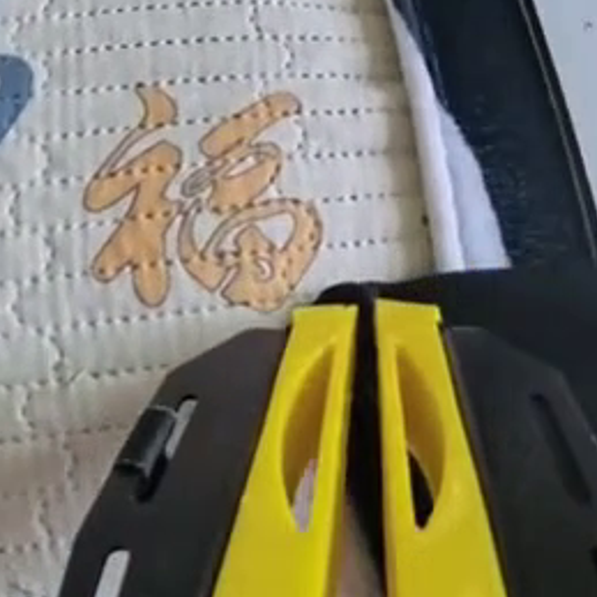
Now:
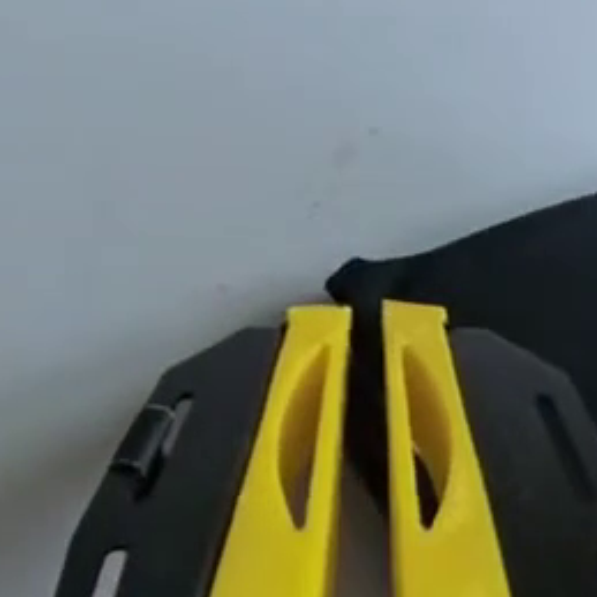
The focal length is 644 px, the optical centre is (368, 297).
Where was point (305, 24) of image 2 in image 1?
out of view
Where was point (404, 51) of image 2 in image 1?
out of view
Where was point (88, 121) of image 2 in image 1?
out of view
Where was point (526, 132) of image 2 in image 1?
out of view
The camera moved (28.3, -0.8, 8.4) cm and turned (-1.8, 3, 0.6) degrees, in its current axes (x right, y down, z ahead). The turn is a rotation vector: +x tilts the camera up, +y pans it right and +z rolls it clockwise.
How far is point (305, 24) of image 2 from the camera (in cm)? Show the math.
Match in image 1: out of view, so can't triangulate
Depth by eye ≈ 26.2 cm
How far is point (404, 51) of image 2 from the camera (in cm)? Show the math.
Match in image 1: out of view, so can't triangulate
Depth by eye ≈ 27.8 cm
